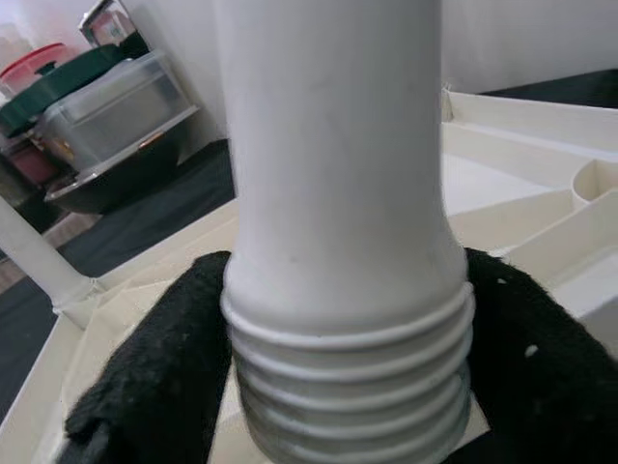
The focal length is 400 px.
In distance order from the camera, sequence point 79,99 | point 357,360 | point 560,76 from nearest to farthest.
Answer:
point 357,360, point 560,76, point 79,99

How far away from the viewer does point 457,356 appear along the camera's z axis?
0.218ft

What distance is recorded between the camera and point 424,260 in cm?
6.3

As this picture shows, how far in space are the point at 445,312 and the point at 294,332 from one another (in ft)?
0.080

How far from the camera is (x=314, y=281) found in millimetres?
62

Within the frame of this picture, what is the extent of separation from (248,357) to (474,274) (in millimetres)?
45

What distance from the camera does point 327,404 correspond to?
0.203 feet

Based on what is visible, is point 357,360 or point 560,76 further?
point 560,76

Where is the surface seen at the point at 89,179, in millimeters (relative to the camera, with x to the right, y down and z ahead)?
(-415, -99, 730)

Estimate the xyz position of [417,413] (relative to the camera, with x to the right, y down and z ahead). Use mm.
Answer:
(17, 29, 64)

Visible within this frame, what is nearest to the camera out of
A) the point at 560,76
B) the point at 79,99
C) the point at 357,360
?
the point at 357,360

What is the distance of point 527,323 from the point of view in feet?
0.206

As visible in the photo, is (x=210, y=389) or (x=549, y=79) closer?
(x=210, y=389)

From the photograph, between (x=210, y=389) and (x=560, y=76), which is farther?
(x=560, y=76)

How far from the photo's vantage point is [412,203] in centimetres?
6.2

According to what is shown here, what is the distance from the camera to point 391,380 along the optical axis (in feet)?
0.202

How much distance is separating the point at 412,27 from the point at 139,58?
2.812ft

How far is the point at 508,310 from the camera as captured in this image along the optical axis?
0.215ft

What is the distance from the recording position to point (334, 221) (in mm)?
61

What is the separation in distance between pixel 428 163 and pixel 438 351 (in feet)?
0.098

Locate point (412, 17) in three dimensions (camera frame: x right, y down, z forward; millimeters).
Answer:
(15, -31, 57)
